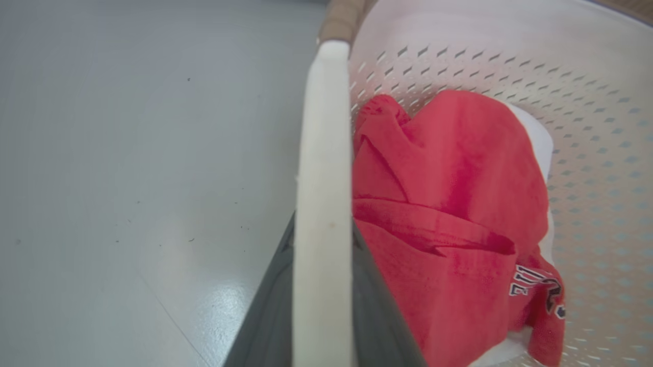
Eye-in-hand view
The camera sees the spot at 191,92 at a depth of 23.0 centimetres.
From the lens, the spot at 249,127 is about 23.3 centimetres away.
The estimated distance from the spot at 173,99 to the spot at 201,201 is 9.9 centimetres.
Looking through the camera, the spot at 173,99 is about 22.7 centimetres away.
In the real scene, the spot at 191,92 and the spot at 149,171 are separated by 8.2 centimetres, point to point.
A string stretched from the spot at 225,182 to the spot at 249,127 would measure 5.6 centimetres.
